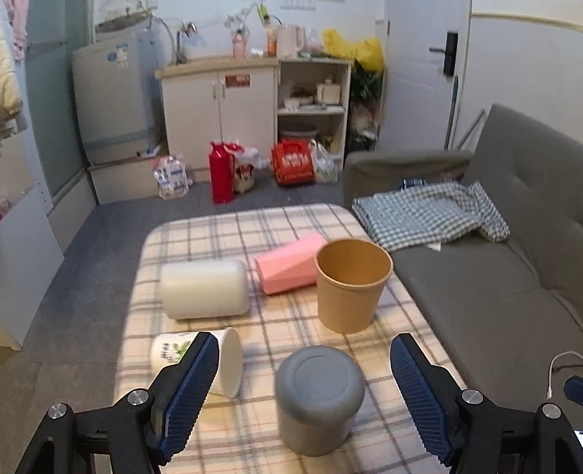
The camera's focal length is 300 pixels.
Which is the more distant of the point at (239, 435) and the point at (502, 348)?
The point at (502, 348).
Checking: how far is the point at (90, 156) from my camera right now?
It's 1.60m away.
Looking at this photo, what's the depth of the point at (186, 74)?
That's 1.55m.
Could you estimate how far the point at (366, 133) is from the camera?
It's about 2.18m away.
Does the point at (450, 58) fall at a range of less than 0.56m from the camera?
No
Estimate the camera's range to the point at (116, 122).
Its depth is about 1.52m.
